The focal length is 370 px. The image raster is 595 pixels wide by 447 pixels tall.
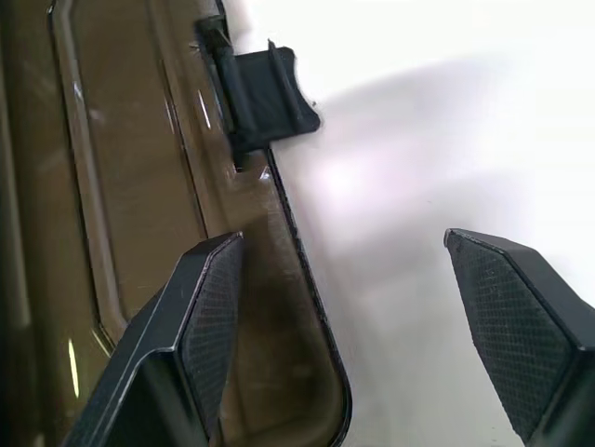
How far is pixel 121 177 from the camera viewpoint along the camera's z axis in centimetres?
11.0

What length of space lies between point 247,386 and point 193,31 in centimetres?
11.3

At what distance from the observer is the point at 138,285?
101mm

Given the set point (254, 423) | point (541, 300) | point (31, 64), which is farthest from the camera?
point (31, 64)

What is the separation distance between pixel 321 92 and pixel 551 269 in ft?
0.286

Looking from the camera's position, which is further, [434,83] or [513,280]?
[434,83]

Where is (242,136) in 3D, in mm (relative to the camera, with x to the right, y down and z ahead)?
(-16, -26, 112)

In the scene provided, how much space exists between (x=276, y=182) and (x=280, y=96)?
3.0 cm

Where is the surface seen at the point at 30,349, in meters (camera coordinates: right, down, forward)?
(-0.069, 0.034, 0.096)

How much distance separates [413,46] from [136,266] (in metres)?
0.121

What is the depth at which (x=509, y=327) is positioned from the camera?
0.236ft

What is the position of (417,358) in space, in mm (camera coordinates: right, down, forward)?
(33, 36, 97)

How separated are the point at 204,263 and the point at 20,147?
0.082 metres

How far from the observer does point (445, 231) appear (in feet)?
0.367

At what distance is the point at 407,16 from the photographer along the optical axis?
0.137 m

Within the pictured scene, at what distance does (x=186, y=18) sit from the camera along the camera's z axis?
0.126m

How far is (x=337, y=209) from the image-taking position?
0.113 metres

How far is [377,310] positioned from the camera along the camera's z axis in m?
0.103

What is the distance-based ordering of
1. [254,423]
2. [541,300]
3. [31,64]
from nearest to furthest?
[541,300] < [254,423] < [31,64]

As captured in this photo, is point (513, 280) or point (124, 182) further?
point (124, 182)

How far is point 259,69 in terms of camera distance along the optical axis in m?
0.121

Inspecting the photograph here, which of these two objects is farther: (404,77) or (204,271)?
(404,77)
